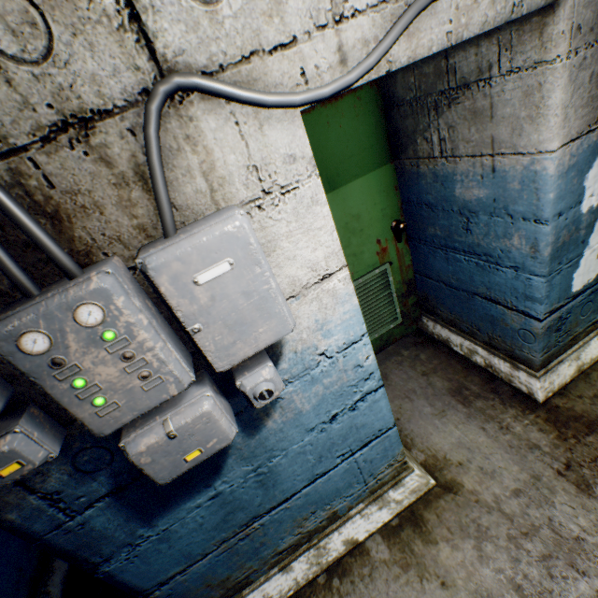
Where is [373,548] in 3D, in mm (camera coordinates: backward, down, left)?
(-1699, 1415, -422)

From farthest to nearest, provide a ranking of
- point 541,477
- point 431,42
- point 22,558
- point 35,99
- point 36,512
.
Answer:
1. point 22,558
2. point 541,477
3. point 36,512
4. point 431,42
5. point 35,99

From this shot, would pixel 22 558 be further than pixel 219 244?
Yes

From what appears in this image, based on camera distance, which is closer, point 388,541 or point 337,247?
point 337,247

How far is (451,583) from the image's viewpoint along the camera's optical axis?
1.48m

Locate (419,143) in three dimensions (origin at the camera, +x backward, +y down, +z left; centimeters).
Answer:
(-193, -101, -78)

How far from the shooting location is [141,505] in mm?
1142

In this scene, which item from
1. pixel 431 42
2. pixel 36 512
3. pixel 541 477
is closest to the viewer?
pixel 431 42

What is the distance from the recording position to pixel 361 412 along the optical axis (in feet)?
4.75

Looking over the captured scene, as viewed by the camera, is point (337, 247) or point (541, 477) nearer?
point (337, 247)

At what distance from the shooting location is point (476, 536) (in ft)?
5.21

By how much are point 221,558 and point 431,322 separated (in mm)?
2351

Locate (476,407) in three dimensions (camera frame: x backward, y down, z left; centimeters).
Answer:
(-214, 78, -127)

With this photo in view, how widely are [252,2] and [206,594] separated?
92.3 inches

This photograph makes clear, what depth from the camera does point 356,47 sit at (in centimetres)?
84

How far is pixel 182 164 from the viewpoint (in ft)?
2.59

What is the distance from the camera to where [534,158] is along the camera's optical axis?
1384 mm

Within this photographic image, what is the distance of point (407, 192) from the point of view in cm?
225

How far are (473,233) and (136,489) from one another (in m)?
2.20

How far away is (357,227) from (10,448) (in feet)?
6.99

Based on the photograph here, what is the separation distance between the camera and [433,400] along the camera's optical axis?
2.30m

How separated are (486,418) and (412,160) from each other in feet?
6.05

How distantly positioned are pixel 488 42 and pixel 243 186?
1361mm
